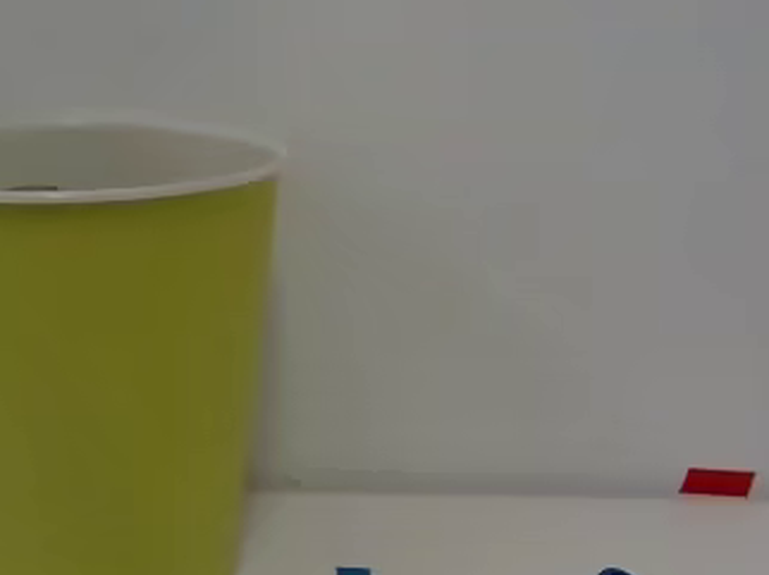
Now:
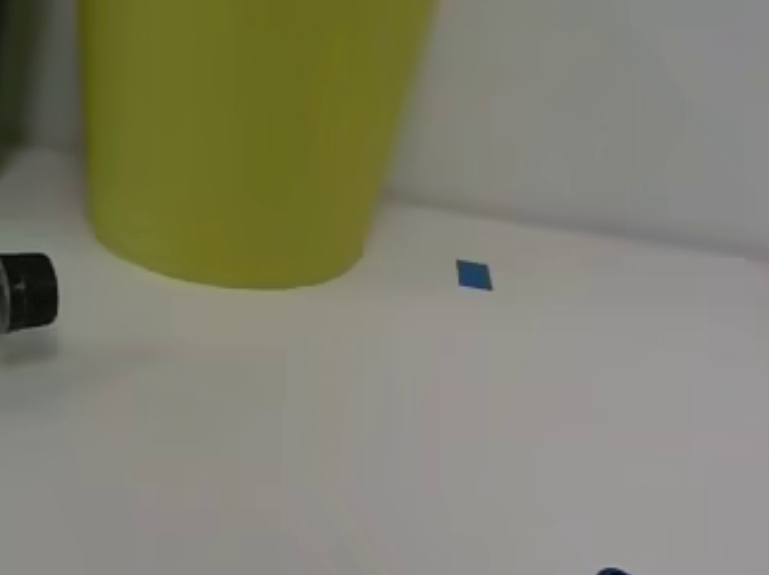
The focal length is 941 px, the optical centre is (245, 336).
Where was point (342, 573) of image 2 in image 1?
out of view
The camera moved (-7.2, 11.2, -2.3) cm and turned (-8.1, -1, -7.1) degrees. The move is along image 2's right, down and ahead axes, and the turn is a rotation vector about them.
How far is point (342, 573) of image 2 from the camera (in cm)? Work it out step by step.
In image 1: out of view, so can't triangulate
Depth by eye: about 30.5 cm
